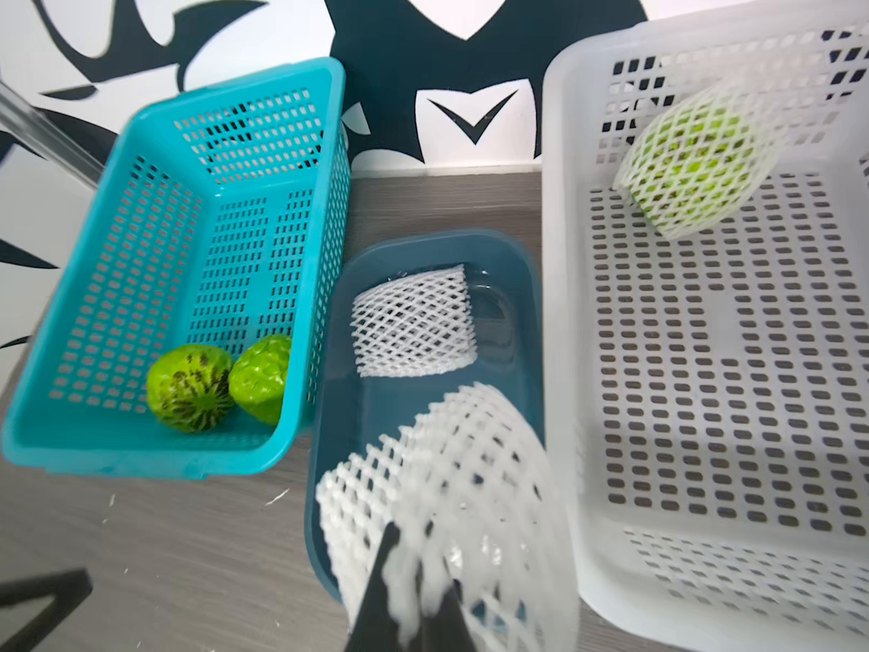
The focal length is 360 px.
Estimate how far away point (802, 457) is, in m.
0.234
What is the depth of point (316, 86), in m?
0.350
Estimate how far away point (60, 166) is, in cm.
52.9
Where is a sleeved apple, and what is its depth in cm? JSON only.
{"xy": [695, 164], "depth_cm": 25.1}
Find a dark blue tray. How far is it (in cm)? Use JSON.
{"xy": [317, 451], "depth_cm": 25.1}
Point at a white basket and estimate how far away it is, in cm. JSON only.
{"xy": [560, 282], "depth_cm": 20.5}
